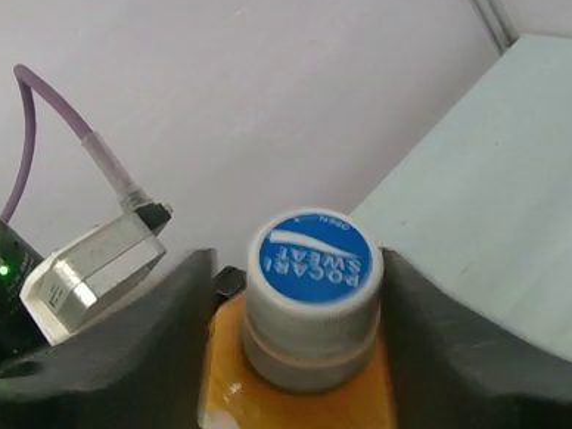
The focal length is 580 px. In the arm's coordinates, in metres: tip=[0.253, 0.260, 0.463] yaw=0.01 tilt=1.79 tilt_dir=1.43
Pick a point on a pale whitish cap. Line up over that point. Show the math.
Pale whitish cap: at (314, 266)
Where the gripper would land: below the image
Offset right in the image ≈ 0.014 m
Offset up in the image ≈ -0.021 m, after correcting for the viewing angle (in raw pixels, the point is above the landing spot)
Image right, in the arm's axes = (cos(yaw), sin(yaw)) = (cos(0.01), sin(0.01)) = (1.000, 0.010)
Image up, in the arm's axes = (-sin(yaw), cos(yaw)) = (-0.010, 1.000)
Move = offset right * image right + offset up * image up = 0.014 * (1.000, 0.010) + (-0.021) * (-0.010, 1.000) = (0.014, -0.021) m
Goal = tip + move = (0.253, 0.260) + (0.014, -0.021) = (0.267, 0.239) m
Distance to move = sqrt(0.014^2 + (-0.021)^2) = 0.025 m
Already lined up (within 0.02 m)? 0.025 >= 0.02, so no
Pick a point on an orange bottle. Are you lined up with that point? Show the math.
Orange bottle: at (295, 417)
Where the gripper would land: below the image
Offset right in the image ≈ -0.010 m
Offset up in the image ≈ -0.033 m, after correcting for the viewing angle (in raw pixels, the point is above the landing spot)
Image right, in the arm's axes = (cos(yaw), sin(yaw)) = (cos(0.01), sin(0.01)) = (1.000, 0.010)
Image up, in the arm's axes = (-sin(yaw), cos(yaw)) = (-0.010, 1.000)
Move = offset right * image right + offset up * image up = -0.010 * (1.000, 0.010) + (-0.033) * (-0.010, 1.000) = (-0.010, -0.033) m
Goal = tip + move = (0.253, 0.260) + (-0.010, -0.033) = (0.243, 0.227) m
Distance to move = sqrt((-0.010)^2 + (-0.033)^2) = 0.034 m
Lined up (within 0.02 m)? 0.034 >= 0.02, so no
